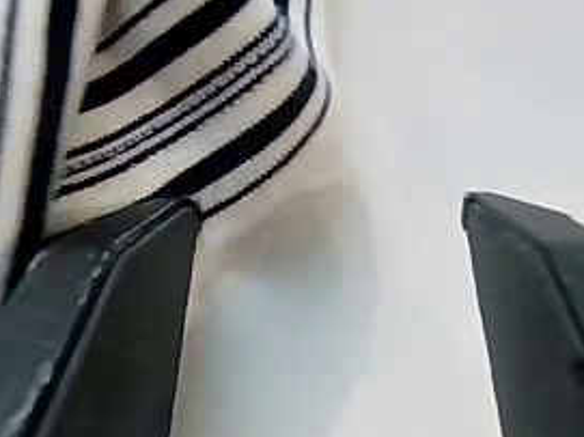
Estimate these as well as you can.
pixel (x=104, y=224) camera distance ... 8.4cm
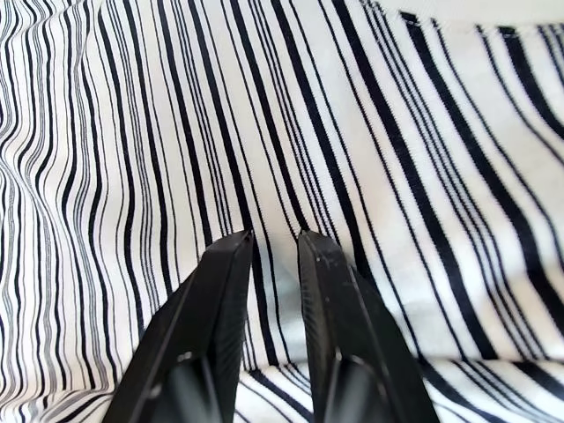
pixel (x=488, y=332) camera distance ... 7.9cm
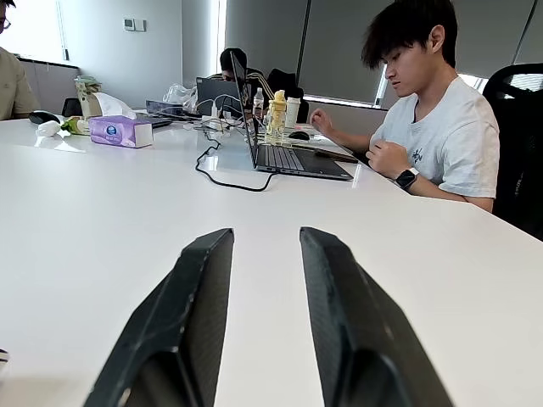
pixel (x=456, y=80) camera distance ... 73.6cm
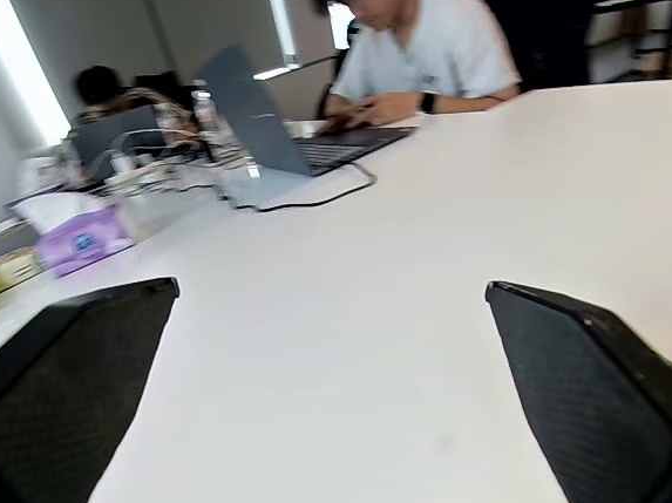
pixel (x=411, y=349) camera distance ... 22.7cm
